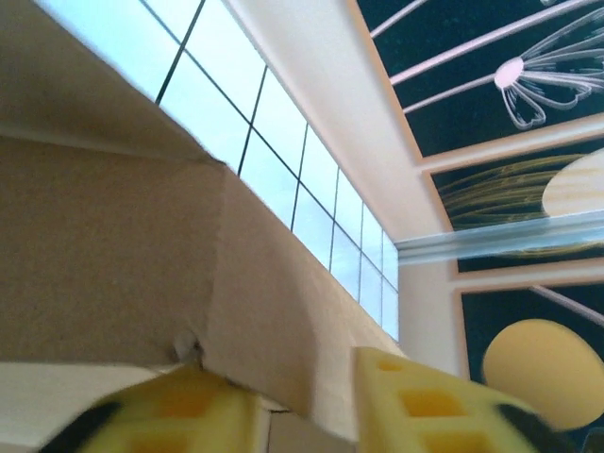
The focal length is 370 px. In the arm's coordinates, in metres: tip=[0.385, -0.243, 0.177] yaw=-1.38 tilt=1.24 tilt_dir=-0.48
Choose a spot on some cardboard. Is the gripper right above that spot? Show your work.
Cardboard: at (135, 249)
Where the gripper would land: (305, 364)
Offset right in the image ≈ -0.048 m
Offset up in the image ≈ 0.017 m
Image right, in the arm's axes = (cos(yaw), sin(yaw)) = (cos(-1.38), sin(-1.38)) = (0.190, -0.982)
Image up, in the arm's axes = (-sin(yaw), cos(yaw)) = (0.982, 0.190)
Move = offset right * image right + offset up * image up = -0.048 * (0.190, -0.982) + 0.017 * (0.982, 0.190) = (0.008, 0.050) m
Target = tip + move = (0.385, -0.243) + (0.008, 0.050) = (0.393, -0.193) m
Distance to move = sqrt(0.008^2 + 0.050^2) = 0.051 m
Lined up (within 0.02 m)? 0.051 >= 0.02, so no
